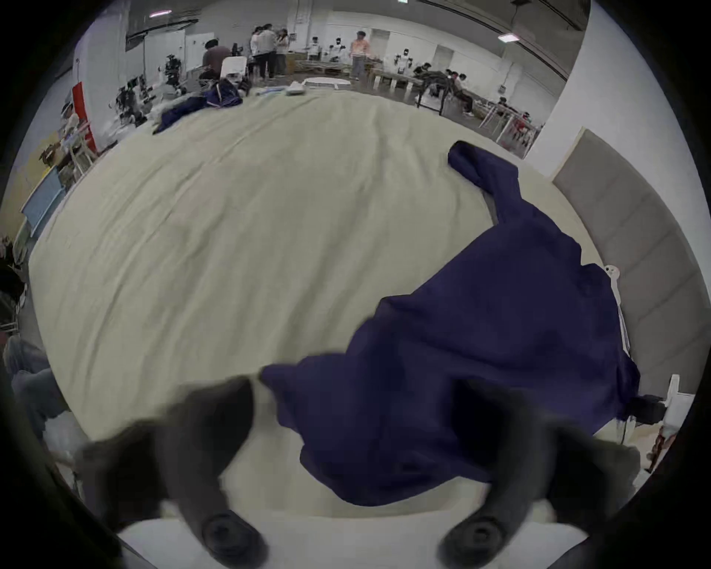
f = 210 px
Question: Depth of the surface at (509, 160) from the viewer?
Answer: 21.7in

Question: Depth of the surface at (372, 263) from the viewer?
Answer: 7.5in

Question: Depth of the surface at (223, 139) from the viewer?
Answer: 10.9in

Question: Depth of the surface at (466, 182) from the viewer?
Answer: 12.6in

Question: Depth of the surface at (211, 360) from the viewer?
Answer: 5.1in

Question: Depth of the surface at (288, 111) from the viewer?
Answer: 14.9in

